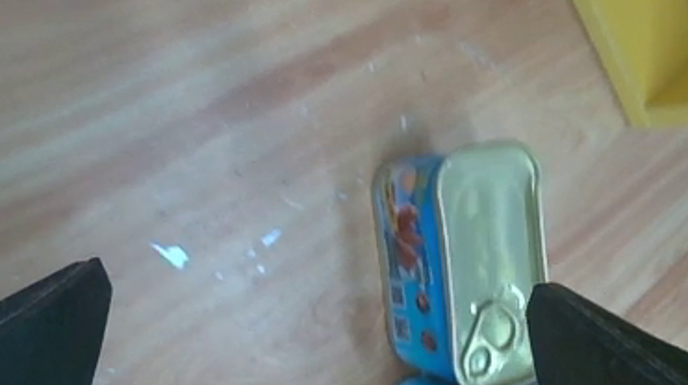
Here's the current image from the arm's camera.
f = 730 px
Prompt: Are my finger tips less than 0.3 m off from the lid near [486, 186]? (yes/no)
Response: Yes

